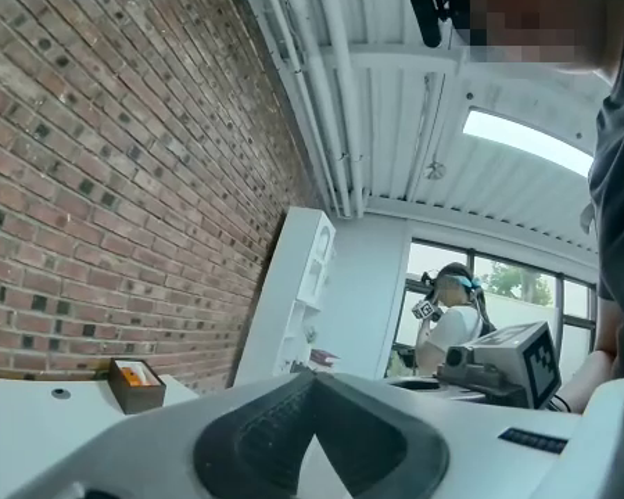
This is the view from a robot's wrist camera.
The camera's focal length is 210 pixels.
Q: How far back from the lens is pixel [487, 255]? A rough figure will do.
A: 2.63 m
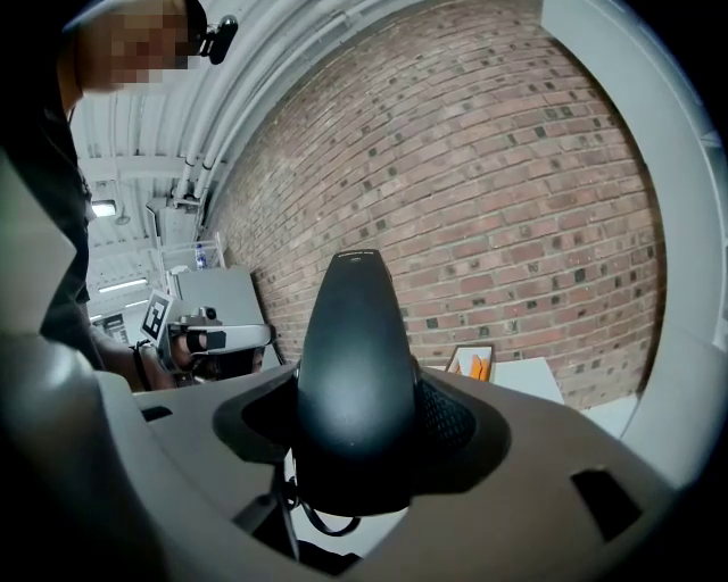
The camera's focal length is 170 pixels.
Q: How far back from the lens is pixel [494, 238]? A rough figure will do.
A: 0.45 m
